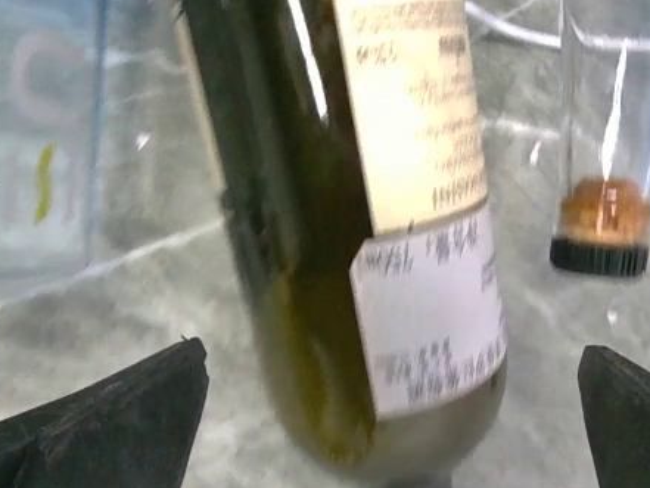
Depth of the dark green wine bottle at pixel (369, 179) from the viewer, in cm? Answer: approximately 14.8 centimeters
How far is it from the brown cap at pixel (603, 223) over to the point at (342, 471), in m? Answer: approximately 0.101 meters
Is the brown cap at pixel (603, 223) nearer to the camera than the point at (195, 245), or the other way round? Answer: the brown cap at pixel (603, 223)
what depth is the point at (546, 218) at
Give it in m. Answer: approximately 0.242 meters
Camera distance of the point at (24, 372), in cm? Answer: approximately 21.6 centimeters
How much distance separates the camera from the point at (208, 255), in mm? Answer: approximately 222 millimeters
